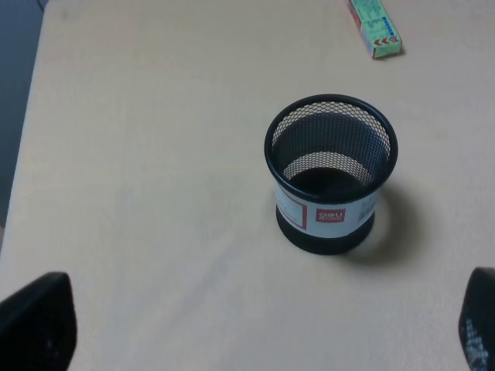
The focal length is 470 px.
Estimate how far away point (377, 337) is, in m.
0.343
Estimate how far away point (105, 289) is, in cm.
38.6
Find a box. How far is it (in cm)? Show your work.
Position in the image: (380, 36)
Edges: (361, 31), (389, 19)
Size in the image = sqrt((389 - 361)^2 + (31 - 19)^2) = 30 px
Real size ≈ 3.2 cm
Distance = focal length * real size / size in the image = 470 * 3.2 / 30 = 50.1 cm
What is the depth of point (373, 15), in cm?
50.2
